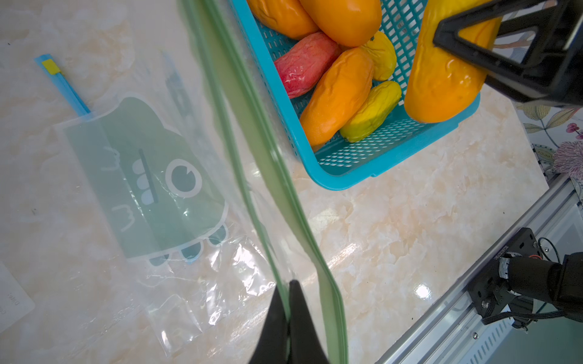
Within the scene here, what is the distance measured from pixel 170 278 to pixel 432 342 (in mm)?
400

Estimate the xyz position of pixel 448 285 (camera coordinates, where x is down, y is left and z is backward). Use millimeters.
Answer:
(172, -269, -345)

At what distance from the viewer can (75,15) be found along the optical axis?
231 millimetres

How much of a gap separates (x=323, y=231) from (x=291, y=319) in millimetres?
226

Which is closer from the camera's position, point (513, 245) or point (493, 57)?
point (493, 57)

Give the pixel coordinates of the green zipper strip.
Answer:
(267, 141)

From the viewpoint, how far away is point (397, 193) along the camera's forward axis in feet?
1.096

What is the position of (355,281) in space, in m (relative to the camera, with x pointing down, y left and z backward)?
(0.142, -0.096, -0.297)

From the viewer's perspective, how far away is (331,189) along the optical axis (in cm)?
18.1

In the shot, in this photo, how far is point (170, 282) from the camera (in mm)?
231

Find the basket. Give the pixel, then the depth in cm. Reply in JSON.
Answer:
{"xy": [347, 176], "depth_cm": 18.9}

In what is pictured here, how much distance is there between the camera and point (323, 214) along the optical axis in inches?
11.53

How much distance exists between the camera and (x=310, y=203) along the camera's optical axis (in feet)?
0.949

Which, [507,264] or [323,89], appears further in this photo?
[507,264]

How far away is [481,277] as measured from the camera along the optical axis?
0.356m

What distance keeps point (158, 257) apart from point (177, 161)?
104mm

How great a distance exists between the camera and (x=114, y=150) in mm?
228

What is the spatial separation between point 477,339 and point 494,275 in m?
0.107

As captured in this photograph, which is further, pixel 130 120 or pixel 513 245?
pixel 513 245
